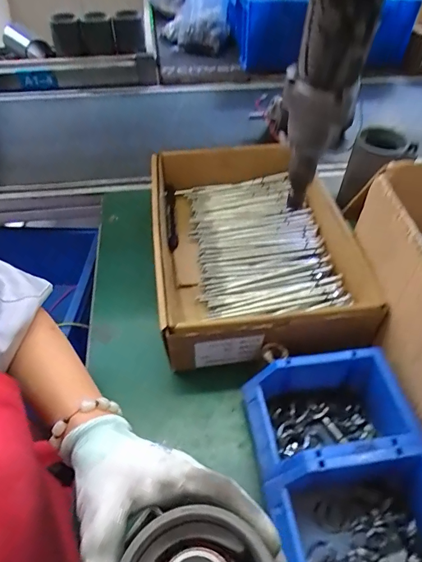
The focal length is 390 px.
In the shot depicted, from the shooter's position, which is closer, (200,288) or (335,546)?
(335,546)

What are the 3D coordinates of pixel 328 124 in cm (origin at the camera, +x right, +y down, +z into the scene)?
(7.3, -9.7, 24.4)

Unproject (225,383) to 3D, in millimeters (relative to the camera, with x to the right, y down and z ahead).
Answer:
(17, 125, 480)

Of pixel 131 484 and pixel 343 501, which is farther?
pixel 343 501

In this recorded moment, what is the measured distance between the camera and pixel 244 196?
687 millimetres

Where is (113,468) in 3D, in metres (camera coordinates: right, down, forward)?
(-0.065, 0.125, 0.264)

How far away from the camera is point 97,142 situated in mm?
1011

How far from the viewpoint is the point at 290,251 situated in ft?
1.955

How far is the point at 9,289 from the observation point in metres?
0.381

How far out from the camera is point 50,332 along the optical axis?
379mm

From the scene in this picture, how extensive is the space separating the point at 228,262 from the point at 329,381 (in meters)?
0.222

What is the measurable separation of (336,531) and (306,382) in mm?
148

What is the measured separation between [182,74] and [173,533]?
1173 millimetres

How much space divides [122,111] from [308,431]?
0.934m

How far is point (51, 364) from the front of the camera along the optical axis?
1.129 ft

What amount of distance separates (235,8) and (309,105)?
42.51 inches

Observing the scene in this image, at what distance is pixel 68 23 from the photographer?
3.453 ft

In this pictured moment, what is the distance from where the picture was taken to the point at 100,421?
1.004 feet

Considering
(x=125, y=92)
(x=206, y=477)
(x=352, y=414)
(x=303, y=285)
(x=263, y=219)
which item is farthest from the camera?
(x=125, y=92)

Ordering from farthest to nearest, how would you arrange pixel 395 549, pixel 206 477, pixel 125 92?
pixel 125 92 > pixel 395 549 > pixel 206 477

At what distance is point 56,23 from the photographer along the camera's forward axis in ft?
3.501

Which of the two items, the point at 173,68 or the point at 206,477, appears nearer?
the point at 206,477

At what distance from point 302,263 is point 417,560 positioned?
359mm
